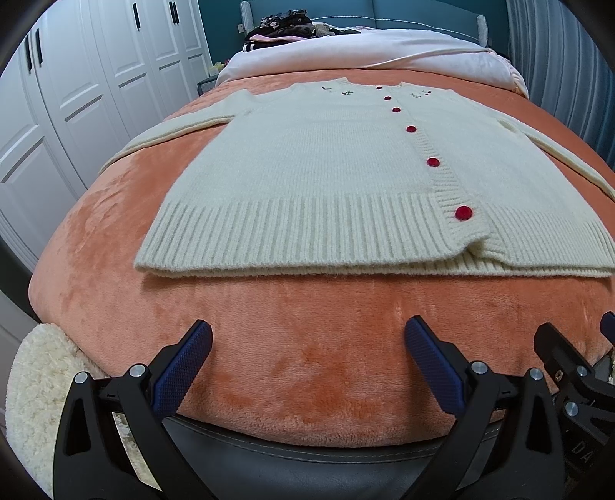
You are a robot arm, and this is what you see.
Operator: Find an orange blanket. Give the pixel, then the depth in meters.
Robot: (268, 346), 0.113m
Operator: Find the cardigan. Give the pixel, then the depth in meters.
Robot: (327, 169), 0.193m
Operator: How much farther off is the point at (321, 70) than the point at (253, 298)?
Robot: 0.623m
Operator: Tell me how far into the scene the point at (280, 75) sits, measured from the camera.
Robot: 0.725m
